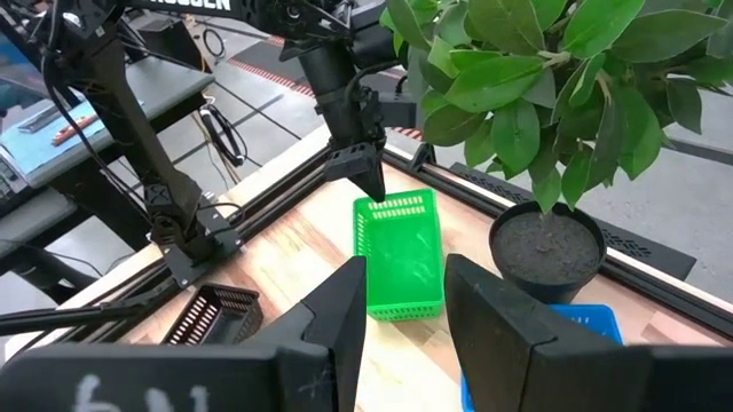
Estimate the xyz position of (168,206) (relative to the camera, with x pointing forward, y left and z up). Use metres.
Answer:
(0.560, 0.307, 0.001)

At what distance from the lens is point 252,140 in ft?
7.92

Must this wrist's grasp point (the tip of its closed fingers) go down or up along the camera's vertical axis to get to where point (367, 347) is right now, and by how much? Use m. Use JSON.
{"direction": "down", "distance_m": 0.169}

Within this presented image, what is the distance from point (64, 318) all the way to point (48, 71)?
1.234 feet

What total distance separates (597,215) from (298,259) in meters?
1.40

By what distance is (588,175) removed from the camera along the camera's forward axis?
0.631 ft

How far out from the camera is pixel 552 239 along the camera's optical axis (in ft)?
1.44

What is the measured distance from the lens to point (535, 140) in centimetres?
21.0

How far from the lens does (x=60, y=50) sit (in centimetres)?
38.9

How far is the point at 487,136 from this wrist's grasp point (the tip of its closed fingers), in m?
0.14

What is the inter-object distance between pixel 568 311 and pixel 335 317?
41.8 cm

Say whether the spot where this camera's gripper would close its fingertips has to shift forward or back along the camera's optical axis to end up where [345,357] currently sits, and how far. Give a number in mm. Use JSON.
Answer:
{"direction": "back", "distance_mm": 34}

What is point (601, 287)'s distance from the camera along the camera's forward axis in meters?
0.47

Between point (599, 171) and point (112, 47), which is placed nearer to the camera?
point (599, 171)

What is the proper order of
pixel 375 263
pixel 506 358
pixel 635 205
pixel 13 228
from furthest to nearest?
1. pixel 635 205
2. pixel 13 228
3. pixel 375 263
4. pixel 506 358

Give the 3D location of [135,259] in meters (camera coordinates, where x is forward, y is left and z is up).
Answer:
(0.774, 0.495, -0.109)

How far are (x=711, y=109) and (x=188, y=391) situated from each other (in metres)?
2.47

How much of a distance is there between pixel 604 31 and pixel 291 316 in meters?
0.17

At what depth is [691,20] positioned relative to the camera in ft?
0.48

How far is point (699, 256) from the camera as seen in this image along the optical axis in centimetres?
130.8

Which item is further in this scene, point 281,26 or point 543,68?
point 281,26

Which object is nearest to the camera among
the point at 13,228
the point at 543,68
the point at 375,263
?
the point at 543,68

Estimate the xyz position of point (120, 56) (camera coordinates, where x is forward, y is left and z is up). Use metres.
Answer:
(0.436, 0.297, 0.179)

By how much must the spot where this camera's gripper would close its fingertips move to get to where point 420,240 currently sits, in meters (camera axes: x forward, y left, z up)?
(0.448, -0.064, -0.032)

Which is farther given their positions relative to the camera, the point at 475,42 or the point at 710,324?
the point at 710,324

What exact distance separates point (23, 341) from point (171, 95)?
0.65 m

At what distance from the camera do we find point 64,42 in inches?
15.15
